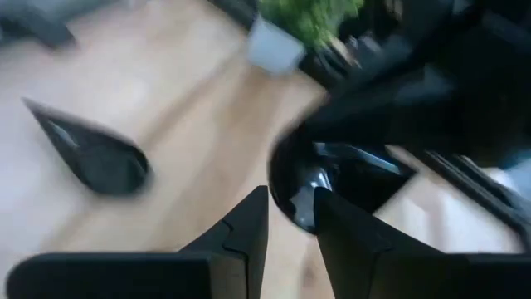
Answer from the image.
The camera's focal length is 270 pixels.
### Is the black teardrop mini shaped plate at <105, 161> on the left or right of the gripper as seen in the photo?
left

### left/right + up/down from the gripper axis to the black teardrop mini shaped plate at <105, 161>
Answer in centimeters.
left 13.9 centimeters; down 2.6 centimeters

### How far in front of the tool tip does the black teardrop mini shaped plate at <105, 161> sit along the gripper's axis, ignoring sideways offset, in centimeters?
about 10.1 centimeters

